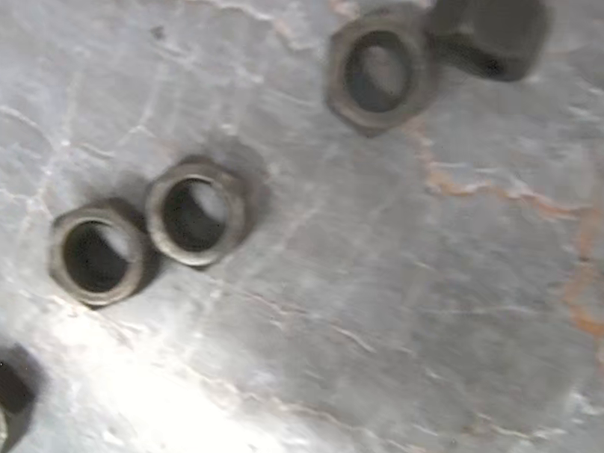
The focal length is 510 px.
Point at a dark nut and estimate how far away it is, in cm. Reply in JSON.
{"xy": [194, 235], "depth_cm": 11.7}
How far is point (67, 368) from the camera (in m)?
0.13
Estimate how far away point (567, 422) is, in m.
0.13
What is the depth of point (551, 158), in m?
0.11
